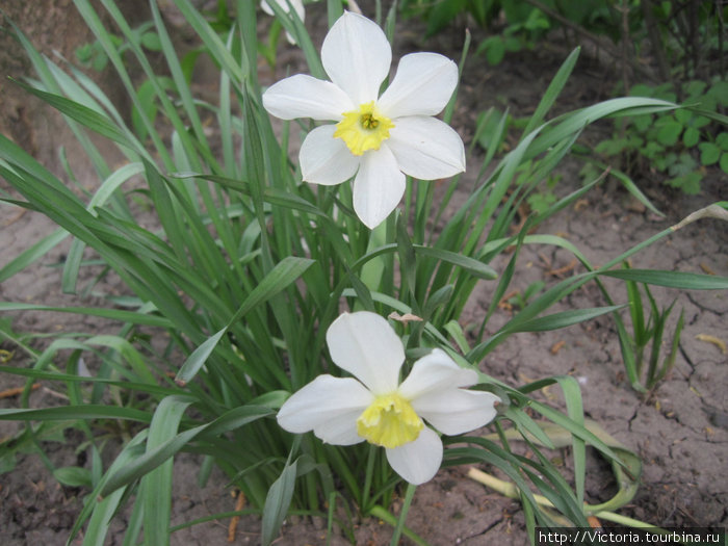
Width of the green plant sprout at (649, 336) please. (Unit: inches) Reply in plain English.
The span of the green plant sprout at (649, 336) from edge to edge is 1.1 in.
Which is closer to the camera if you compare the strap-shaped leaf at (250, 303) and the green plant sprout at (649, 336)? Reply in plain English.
Out of the strap-shaped leaf at (250, 303) and the green plant sprout at (649, 336), closest to the camera is the strap-shaped leaf.
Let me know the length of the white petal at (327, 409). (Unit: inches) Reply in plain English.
The maximum extent of the white petal at (327, 409) is roughly 1.2 in.
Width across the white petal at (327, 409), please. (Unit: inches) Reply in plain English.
Edge to edge, the white petal at (327, 409) spans 0.9 in.
